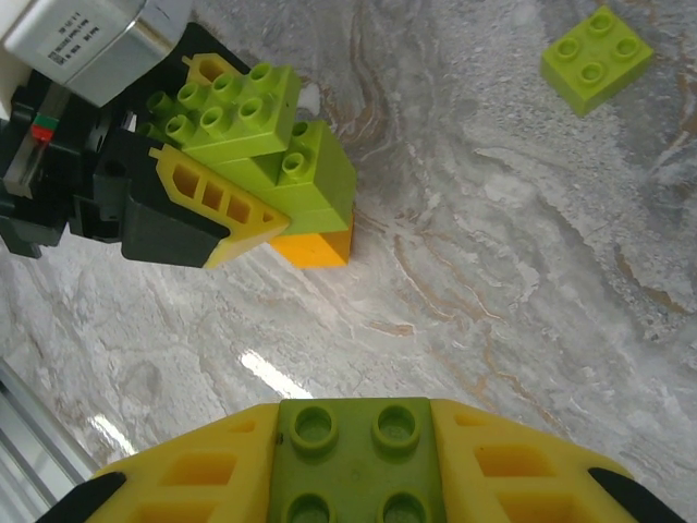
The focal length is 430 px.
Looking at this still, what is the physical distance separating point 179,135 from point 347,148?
0.119 metres

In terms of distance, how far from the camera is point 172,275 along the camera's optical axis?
290 millimetres

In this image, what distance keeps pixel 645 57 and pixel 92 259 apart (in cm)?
36.3

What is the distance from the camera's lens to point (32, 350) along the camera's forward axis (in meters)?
0.339

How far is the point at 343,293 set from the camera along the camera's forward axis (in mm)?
240

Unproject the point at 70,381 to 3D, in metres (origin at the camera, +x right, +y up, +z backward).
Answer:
(-0.211, -0.091, -0.318)

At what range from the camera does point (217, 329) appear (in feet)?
0.889

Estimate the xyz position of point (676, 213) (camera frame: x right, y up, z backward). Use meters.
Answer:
(0.142, 0.021, -0.183)

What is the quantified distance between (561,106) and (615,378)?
5.11 inches

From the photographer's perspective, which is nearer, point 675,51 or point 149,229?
point 149,229

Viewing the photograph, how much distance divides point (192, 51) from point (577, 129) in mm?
175

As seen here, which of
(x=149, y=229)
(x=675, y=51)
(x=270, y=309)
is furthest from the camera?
(x=270, y=309)

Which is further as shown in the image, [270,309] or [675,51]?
[270,309]

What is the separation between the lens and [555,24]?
0.211 meters

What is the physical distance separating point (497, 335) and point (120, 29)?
188 millimetres

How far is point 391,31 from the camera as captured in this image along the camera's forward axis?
0.245 metres

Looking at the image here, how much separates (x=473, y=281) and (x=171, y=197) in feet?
0.474

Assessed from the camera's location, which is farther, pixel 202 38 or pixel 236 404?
pixel 236 404

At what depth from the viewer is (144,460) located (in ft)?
0.212

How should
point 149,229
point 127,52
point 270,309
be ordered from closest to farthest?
point 127,52, point 149,229, point 270,309

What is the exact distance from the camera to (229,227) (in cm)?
16.0

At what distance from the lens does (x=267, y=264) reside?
26.1 centimetres

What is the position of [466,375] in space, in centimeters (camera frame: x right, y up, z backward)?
(5.8, -5.6, -21.0)
